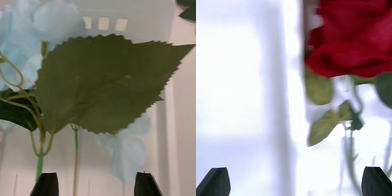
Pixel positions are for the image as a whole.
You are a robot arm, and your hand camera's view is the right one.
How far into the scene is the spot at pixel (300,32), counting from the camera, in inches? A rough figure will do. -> roughly 7 in
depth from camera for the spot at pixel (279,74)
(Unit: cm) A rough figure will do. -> roughly 19 cm
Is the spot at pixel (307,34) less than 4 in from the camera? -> no
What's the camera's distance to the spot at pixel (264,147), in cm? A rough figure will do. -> roughly 22 cm
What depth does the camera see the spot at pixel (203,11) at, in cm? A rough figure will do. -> roughly 16 cm
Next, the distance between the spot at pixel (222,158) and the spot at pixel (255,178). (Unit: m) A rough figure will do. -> roughly 0.06 m
